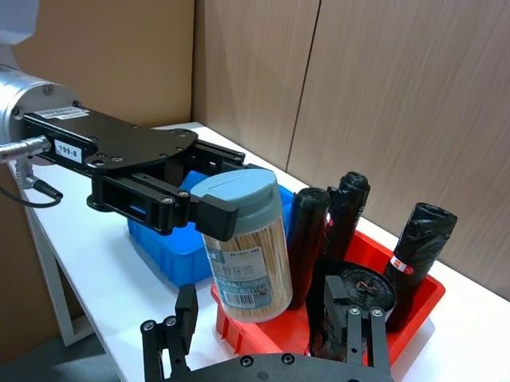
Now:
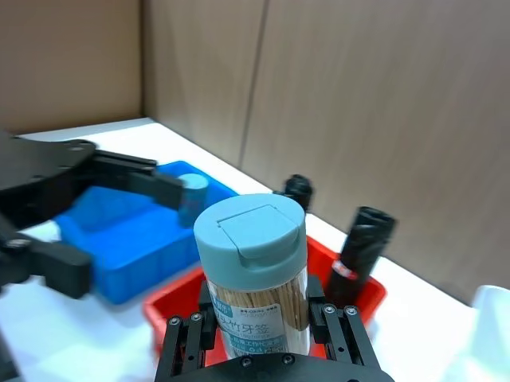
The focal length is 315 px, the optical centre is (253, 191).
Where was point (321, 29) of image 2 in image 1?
[374, 34]
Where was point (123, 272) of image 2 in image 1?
[190, 258]
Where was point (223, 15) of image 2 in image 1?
[275, 25]
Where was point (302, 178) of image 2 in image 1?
[357, 175]
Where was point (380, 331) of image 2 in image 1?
[436, 330]
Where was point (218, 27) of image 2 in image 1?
[270, 37]
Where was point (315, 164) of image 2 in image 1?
[364, 166]
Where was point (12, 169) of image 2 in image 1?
[143, 144]
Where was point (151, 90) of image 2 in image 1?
[201, 97]
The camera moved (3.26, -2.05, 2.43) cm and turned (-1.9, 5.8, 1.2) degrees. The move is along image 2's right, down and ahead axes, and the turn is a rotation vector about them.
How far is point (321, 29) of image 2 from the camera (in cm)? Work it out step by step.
Same point in image 1: (374, 34)
Lens distortion: small
With the camera's turn undone = (374, 34) rotated by (1.9, -5.8, -1.2) degrees = (337, 24)
Disparity in x = 337 − 321 = 16 px
Pixels from centre = 337 − 253 = 84 px
Depth = (focal length × move right − pixels from centre × move ahead) / disparity = (315 × 3.26 − 84 × 2.43) / 16 = (1026.9 − 204.12) / 16 = 822.78 / 16 = 51.4 cm
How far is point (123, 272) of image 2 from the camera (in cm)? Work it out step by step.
Same point in image 1: (190, 258)
Lens distortion: small
With the camera's turn undone = (190, 258) rotated by (1.9, -5.8, -1.2) degrees = (158, 250)
Disparity in x = 158 − 123 = 35 px
Pixels from centre = 158 − 253 = -95 px
Depth = (focal length × move right − pixels from centre × move ahead) / disparity = (315 × 3.26 − (-95) × 2.43) / 35 = (1026.9 − (-230.85)) / 35 = 1257.75 / 35 = 35.9 cm
